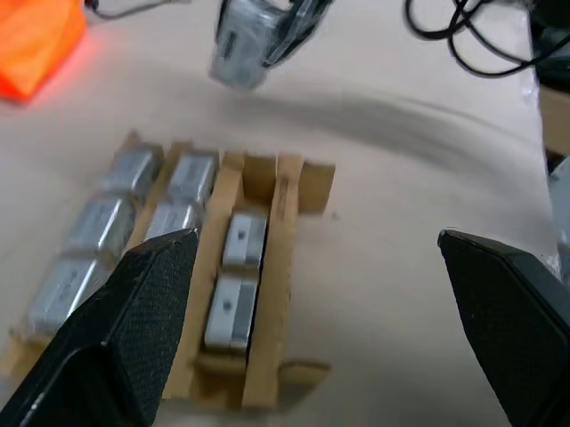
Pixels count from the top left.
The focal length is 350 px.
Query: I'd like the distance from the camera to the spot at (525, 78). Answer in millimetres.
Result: 455mm
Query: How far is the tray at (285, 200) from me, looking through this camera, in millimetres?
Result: 248mm
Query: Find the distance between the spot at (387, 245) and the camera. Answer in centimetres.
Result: 27.5cm
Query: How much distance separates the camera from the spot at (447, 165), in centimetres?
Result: 34.0cm
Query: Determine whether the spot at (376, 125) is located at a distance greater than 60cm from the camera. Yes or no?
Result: no
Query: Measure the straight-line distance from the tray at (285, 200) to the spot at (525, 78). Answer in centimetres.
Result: 41.4cm
